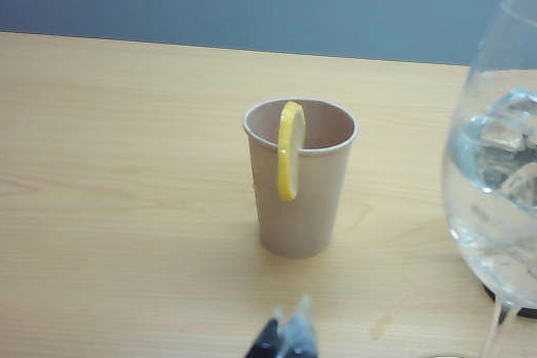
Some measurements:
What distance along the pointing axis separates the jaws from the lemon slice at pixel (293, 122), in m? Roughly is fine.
0.16
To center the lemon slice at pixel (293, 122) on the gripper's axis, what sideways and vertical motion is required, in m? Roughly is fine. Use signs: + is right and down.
(-0.01, 0.03)
